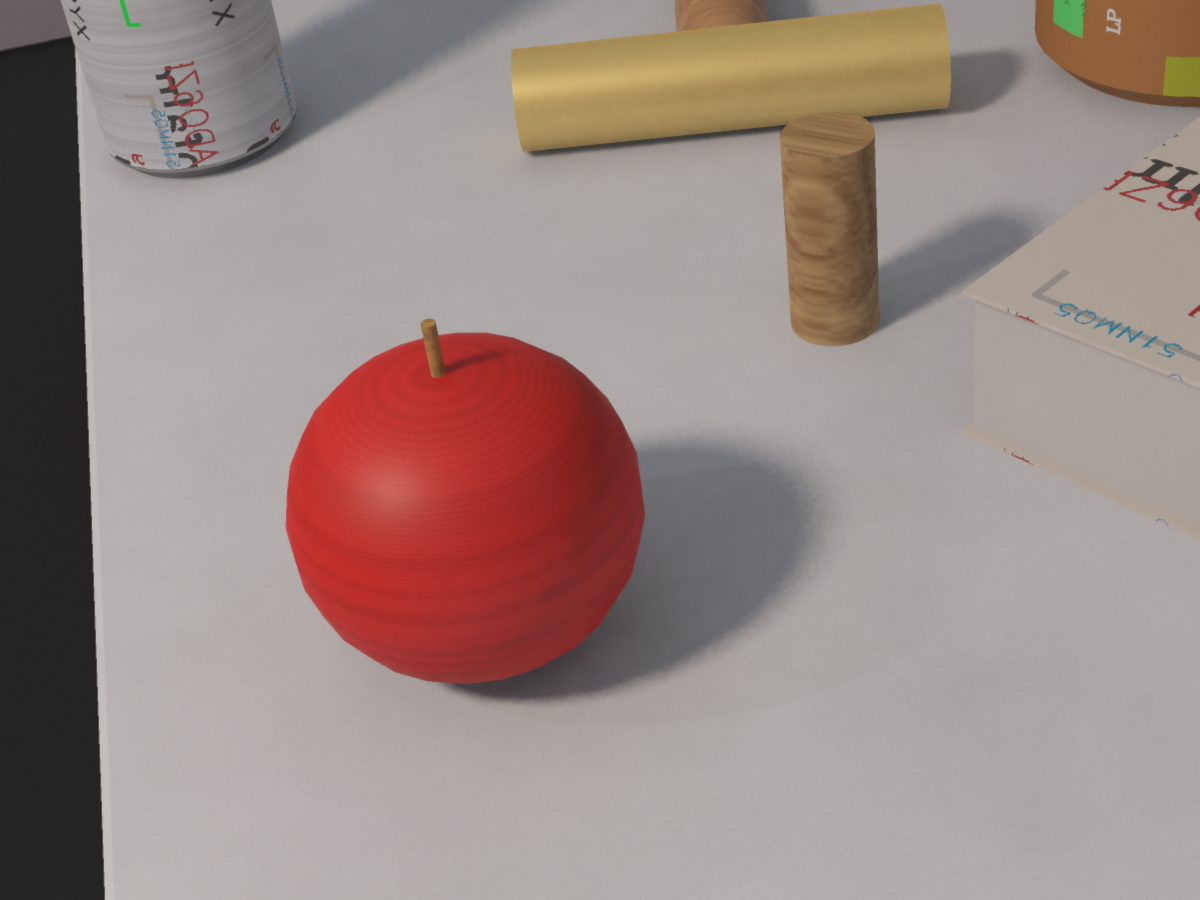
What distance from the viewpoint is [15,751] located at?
5.242 feet

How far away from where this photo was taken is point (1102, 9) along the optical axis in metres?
0.45

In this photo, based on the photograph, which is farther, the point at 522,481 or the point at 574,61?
the point at 574,61

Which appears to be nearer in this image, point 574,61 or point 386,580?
point 386,580

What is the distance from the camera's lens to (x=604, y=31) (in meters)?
0.53

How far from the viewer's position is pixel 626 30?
0.53 m

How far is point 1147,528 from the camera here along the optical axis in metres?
0.34

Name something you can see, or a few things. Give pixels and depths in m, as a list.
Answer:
- cylinder (831, 227): 0.376 m

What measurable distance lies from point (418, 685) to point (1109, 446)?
0.445 feet

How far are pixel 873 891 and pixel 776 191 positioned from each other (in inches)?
8.46

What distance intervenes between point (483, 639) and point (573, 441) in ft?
0.12

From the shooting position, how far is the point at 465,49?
53.4 centimetres

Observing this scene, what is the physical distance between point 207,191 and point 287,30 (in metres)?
0.10

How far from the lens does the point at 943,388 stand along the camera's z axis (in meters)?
0.38

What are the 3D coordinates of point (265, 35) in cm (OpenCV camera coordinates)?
(-8.8, -11.0, 48.1)

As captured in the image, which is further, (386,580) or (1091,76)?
(1091,76)

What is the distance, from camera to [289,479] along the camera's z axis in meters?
0.31

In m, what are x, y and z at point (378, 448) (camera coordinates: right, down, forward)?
(-0.036, 0.000, 0.293)
